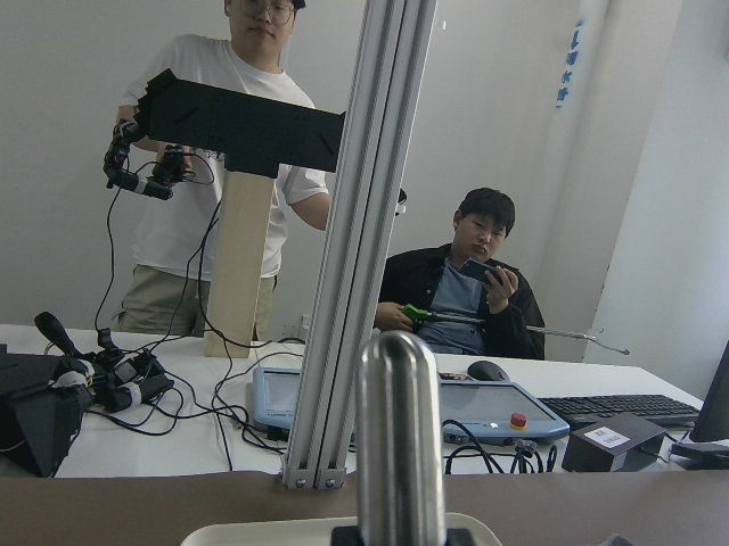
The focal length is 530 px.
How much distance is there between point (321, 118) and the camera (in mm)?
1058

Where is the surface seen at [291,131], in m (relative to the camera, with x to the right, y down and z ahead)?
(-0.147, -0.288, 1.051)

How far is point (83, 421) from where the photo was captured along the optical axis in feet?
2.674

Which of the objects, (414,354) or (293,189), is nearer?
(414,354)

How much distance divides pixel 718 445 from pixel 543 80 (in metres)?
1.837

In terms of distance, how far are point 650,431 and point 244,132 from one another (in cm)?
96.2

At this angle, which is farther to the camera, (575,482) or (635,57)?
(635,57)

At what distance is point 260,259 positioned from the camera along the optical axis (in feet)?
3.640

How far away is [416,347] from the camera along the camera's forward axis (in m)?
0.135

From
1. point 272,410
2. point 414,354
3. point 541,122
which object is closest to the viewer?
point 414,354

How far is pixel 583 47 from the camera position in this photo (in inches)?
89.64

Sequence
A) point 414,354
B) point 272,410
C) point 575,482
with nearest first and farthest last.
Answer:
point 414,354
point 575,482
point 272,410

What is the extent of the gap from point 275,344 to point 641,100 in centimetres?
174.6

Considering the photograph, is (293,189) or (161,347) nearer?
(161,347)

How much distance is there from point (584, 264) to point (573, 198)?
295mm

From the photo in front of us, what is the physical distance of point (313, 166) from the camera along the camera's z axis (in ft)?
3.553

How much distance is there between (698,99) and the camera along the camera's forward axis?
2.094 m

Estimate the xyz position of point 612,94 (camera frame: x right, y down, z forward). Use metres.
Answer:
(1.014, -0.744, 2.170)

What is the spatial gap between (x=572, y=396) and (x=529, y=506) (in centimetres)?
72.1

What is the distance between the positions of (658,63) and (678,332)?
118.2 centimetres

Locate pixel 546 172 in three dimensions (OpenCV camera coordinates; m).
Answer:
(0.825, -0.474, 2.416)

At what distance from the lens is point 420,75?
0.498 metres

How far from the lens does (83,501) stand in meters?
0.494
